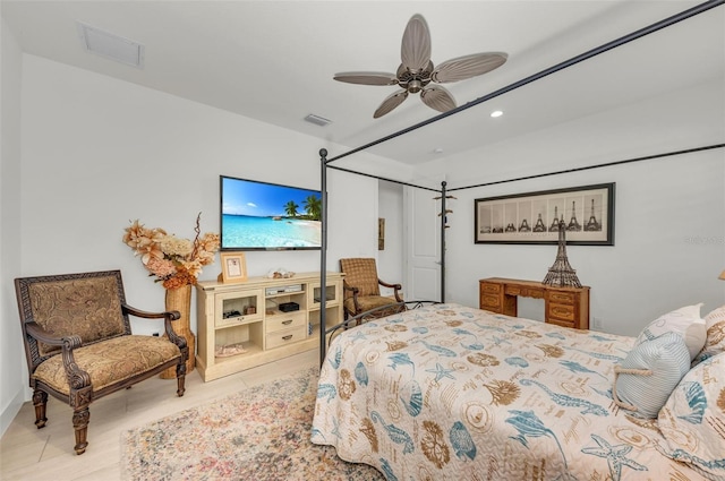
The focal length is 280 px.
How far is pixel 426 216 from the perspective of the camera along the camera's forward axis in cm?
495

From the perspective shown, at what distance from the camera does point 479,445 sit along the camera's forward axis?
1.02 metres

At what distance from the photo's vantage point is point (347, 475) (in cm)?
150

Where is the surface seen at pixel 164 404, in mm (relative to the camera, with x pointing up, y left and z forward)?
(-1262, 1519, 2164)

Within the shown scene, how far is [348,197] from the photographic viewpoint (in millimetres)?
4277

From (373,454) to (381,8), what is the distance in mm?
2542

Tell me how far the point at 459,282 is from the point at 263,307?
3.00 metres

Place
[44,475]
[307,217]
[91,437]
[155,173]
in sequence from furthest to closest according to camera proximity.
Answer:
1. [307,217]
2. [155,173]
3. [91,437]
4. [44,475]

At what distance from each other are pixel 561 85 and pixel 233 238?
3.57 m

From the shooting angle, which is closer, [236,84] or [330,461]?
[330,461]

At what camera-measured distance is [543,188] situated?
3.65 metres

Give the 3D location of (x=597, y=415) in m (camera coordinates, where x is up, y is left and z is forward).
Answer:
(-0.61, -0.81, 0.98)

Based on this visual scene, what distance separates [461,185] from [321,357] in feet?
11.5

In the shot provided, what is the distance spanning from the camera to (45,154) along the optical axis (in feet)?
7.42

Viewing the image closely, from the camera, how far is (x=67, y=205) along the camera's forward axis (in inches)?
92.2

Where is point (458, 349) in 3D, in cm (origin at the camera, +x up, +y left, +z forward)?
(-61, -53, 157)

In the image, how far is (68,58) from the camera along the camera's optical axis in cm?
225

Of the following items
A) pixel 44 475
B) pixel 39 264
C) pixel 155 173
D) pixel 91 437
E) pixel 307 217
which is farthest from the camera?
pixel 307 217

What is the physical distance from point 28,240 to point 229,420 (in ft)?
6.91

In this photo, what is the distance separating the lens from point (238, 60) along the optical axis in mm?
2240

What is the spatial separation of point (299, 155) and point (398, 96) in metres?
2.18

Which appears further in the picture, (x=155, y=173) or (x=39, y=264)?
(x=155, y=173)

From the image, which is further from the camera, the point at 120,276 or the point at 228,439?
the point at 120,276
